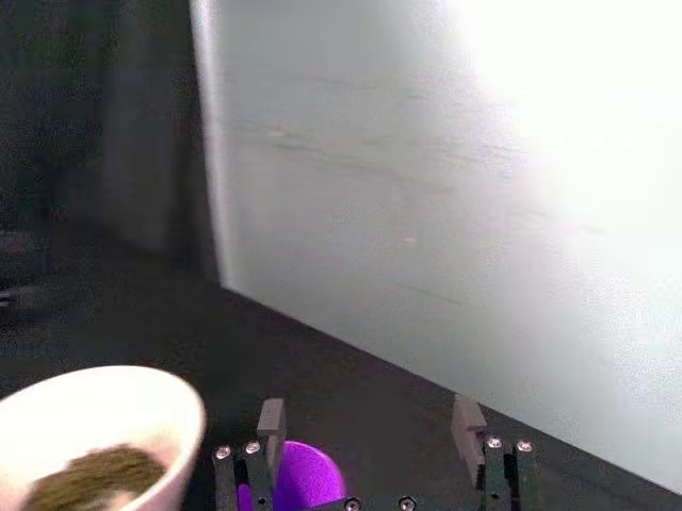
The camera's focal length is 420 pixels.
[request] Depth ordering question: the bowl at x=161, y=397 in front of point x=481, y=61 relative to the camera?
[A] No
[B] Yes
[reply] B
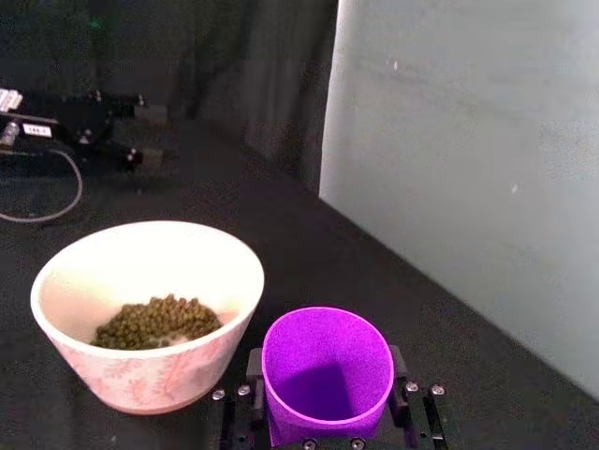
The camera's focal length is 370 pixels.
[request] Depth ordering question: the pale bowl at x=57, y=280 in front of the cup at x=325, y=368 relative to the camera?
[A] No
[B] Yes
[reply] A
